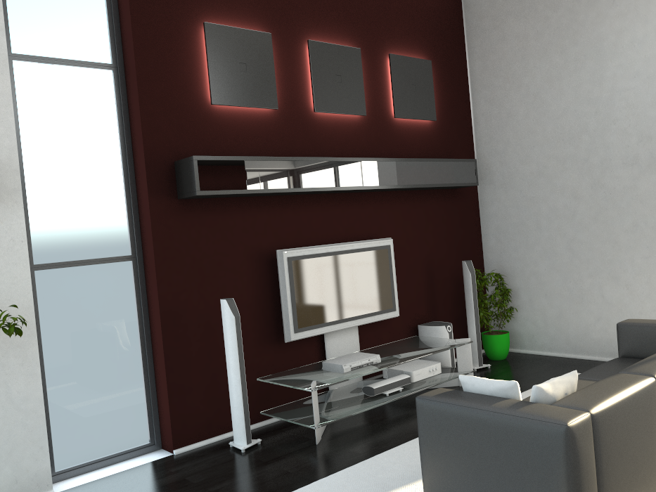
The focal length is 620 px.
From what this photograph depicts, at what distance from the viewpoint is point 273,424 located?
17.6 ft

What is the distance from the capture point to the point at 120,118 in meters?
4.90

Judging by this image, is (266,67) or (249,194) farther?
(266,67)

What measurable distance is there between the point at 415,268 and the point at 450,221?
2.69 feet

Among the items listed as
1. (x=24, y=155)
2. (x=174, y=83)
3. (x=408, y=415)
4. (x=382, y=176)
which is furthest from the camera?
(x=382, y=176)

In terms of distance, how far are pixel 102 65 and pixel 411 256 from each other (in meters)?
3.60

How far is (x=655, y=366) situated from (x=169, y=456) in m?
3.47

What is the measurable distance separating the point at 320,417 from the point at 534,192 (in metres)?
3.69

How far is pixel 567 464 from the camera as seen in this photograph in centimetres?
280

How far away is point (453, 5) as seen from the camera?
24.3 feet

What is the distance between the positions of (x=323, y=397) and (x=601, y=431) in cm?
296

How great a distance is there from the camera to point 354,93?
20.4ft

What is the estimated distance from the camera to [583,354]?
673cm

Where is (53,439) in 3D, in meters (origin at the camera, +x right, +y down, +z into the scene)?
(-1.97, 1.39, 4.47)

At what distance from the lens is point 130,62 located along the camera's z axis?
15.9 feet

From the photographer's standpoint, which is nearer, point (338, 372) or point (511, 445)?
point (511, 445)

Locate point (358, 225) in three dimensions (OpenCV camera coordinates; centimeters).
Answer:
(30, -20, 624)

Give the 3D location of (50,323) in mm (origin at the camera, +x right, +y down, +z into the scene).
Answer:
(-2001, 561, 4496)

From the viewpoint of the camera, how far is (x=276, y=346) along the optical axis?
5526mm

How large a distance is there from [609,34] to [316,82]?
9.86ft

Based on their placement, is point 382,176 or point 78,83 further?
point 382,176

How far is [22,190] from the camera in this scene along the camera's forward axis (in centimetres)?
440

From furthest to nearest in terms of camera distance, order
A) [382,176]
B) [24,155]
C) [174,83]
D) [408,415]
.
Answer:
[382,176] → [408,415] → [174,83] → [24,155]
